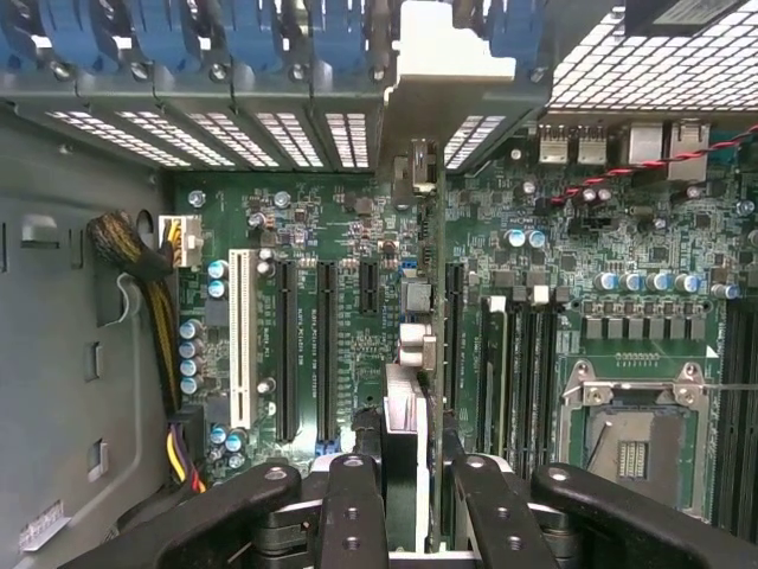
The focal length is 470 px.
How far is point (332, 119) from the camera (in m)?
0.14
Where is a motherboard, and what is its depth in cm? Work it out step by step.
Position in the image: (596, 313)
Endpoints: (184, 322), (737, 338)
Size in the image = √((737 - 184)² + (338 - 322)²) = 553 px
Actual size ≈ 27.5 cm
Depth = focal length · actual size / size in the image = 470 · 27.5 / 553 = 23.4 cm
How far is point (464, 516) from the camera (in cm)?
9.0
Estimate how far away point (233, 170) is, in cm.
22.6
